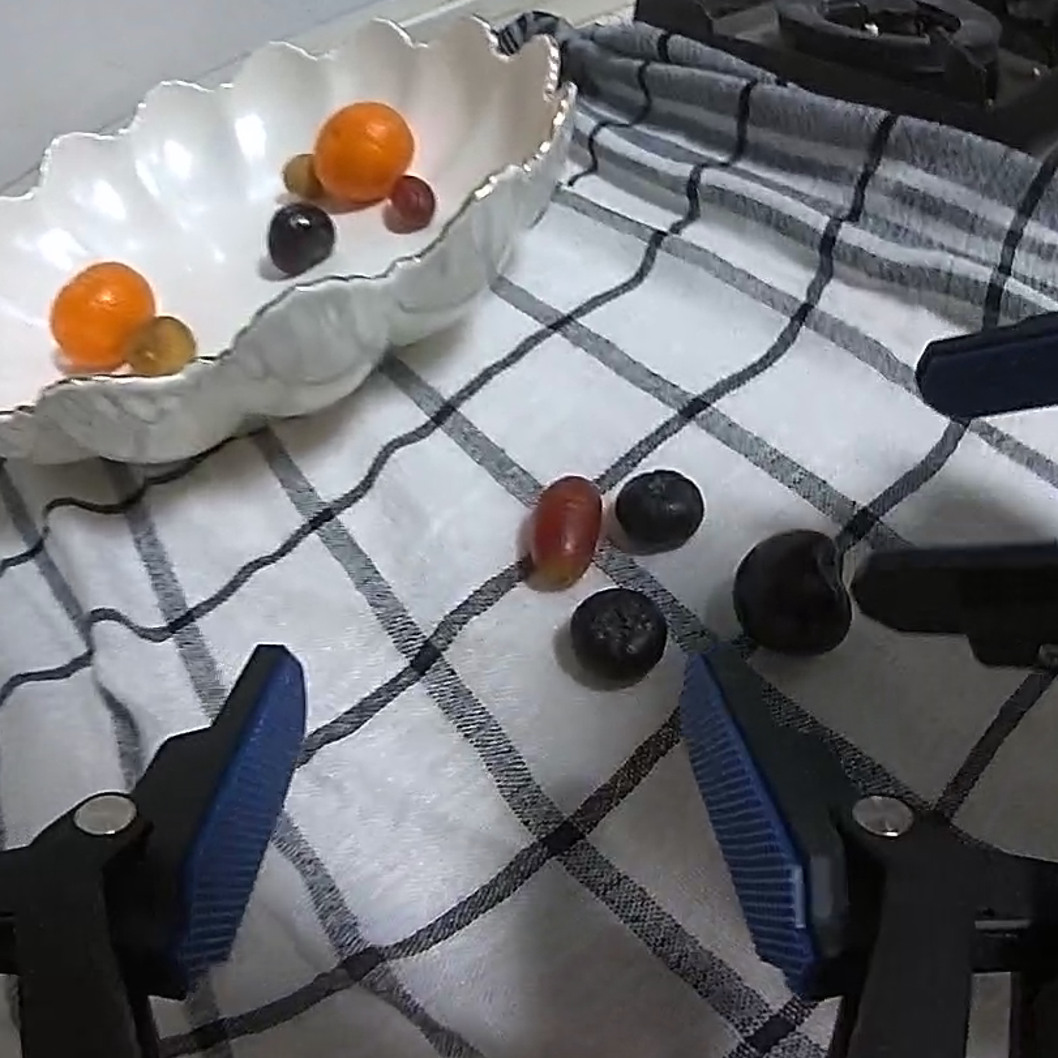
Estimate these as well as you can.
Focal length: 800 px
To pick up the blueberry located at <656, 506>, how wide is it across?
roughly 2.2 cm
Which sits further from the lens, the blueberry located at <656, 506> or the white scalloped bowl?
the white scalloped bowl
